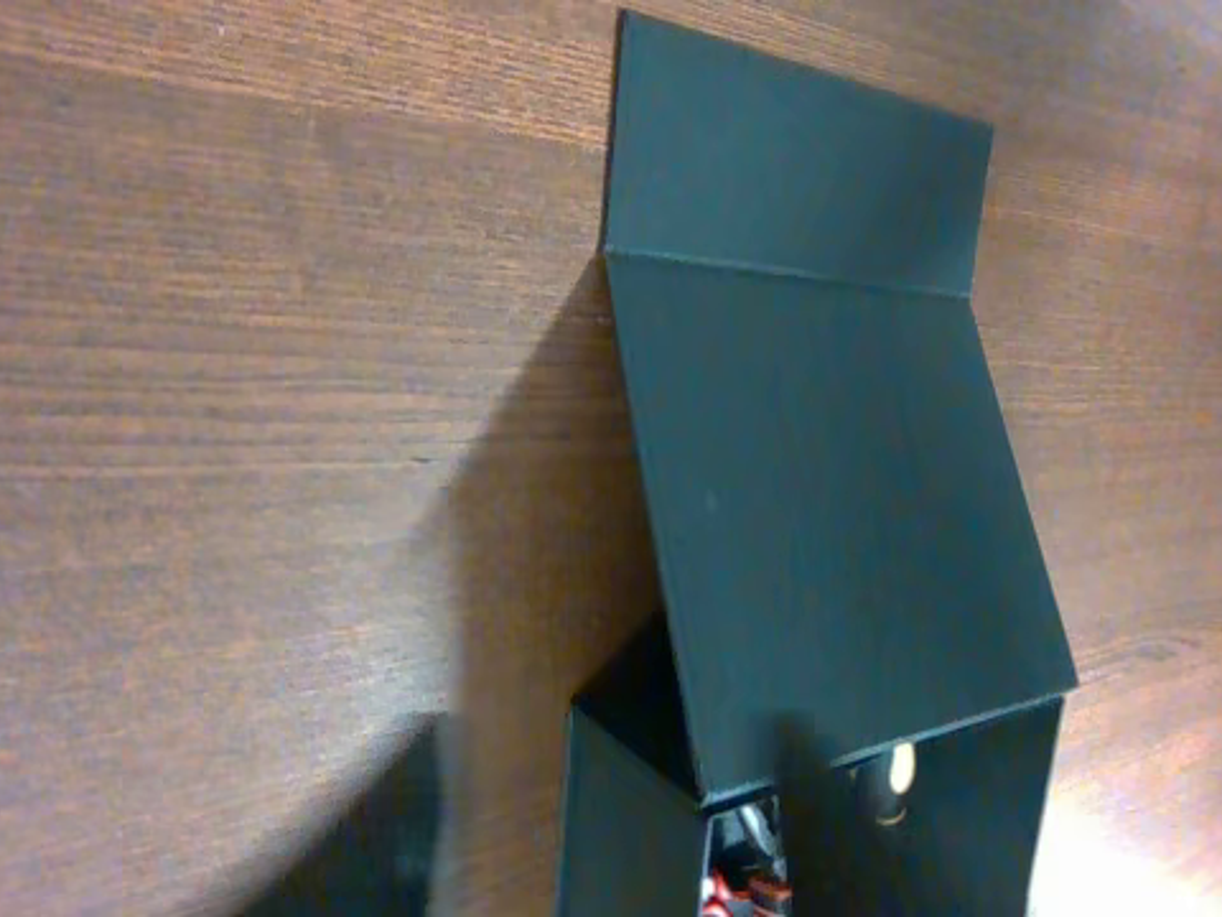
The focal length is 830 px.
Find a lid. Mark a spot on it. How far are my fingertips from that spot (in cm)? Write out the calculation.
Where the fingertips would meet: at (606, 753), depth ≈ 9.5 cm
Lid: at (856, 589), depth ≈ 29.9 cm
Forward = object depth - fingertip depth = 29.9 - 9.5 = 20.4 cm
Right of the fingertips ≈ 8.9 cm
Down from the fingertips ≈ 1.3 cm
Straight-line distance = sqrt(forward^2 + right^2 + down^2) = sqrt(20.4^2 + 8.9^2 + 1.3^2) = 22.3 cm
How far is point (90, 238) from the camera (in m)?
0.210
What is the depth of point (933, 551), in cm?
32.5
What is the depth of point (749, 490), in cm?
28.6
